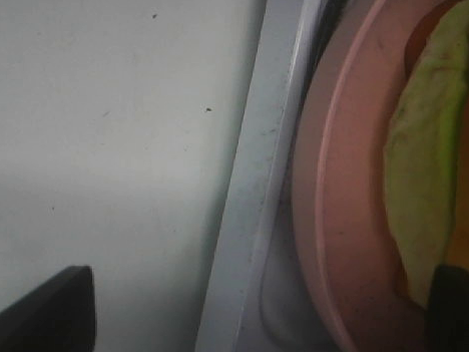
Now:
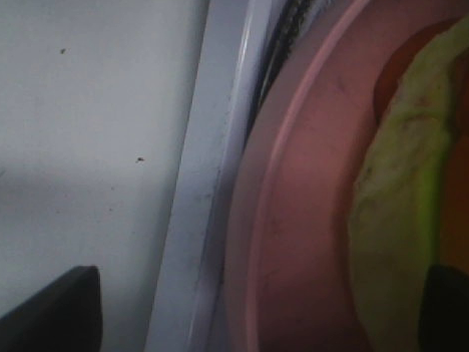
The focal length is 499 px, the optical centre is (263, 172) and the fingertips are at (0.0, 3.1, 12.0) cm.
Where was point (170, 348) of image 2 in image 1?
[239, 253]
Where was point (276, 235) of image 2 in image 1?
[329, 159]
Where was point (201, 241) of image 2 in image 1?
[267, 166]
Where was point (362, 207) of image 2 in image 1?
[395, 139]
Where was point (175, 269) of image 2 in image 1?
[243, 191]
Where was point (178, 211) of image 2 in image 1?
[244, 147]
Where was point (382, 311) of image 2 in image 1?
[410, 227]
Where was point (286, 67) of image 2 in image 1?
[339, 27]
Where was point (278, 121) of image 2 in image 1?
[337, 69]
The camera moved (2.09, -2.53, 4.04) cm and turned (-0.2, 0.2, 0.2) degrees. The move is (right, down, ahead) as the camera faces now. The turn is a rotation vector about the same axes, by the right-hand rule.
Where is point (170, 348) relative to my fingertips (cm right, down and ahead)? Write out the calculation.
Same point in image 1: (239, 253)
Lens distortion: small
Without the rotation = (239, 253) rotated by (0.2, -0.2, -0.2) degrees = (238, 251)
Shift in y = 251 - 348 = -97 px
Pixels from centre = 251 - 172 = 79 px
Depth = (focal length * move down - pixels from centre * move ahead) / shift = (499 * (-2.53) - 79 * 4.04) / (-97) = (-1262.47 - 319.16) / (-97) = -1581.63 / (-97) = 16.3 cm
Right of the camera = (x - centre x) * depth / focal length = (170 - 263) * 16.3 / 499 = -3.0 cm
Down from the camera = (y - centre y) * depth / focal length = (348 - 172) * 16.3 / 499 = 5.7 cm
From the fingertips = (right, down, depth) - fingertips = (-3.0, 5.7, 16.3) - (0.0, 3.1, 12.0) = (-3.0, 2.6, 4.3) cm
Would closing now pinch that exact spot? no
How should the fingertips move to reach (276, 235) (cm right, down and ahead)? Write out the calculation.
Same point in image 1: (329, 159)
Lens distortion: small
Without the rotation = (329, 159) rotated by (0.2, -0.2, -0.2) degrees = (327, 157)
Shift in y = 157 - 235 = -78 px
Pixels from centre = 157 - 172 = -15 px
Depth = (focal length * move down - pixels from centre * move ahead) / shift = (499 * (-2.53) - (-15) * 4.04) / (-78) = (-1262.47 - (-60.6)) / (-78) = -1201.87 / (-78) = 15.4 cm
Right of the camera = (x - centre x) * depth / focal length = (276 - 263) * 15.4 / 499 = 0.4 cm
Down from the camera = (y - centre y) * depth / focal length = (235 - 172) * 15.4 / 499 = 1.9 cm
From the fingertips = (right, down, depth) - fingertips = (0.4, 1.9, 15.4) - (0.0, 3.1, 12.0) = (0.4, -1.2, 3.4) cm
Would closing now pinch that exact spot? no
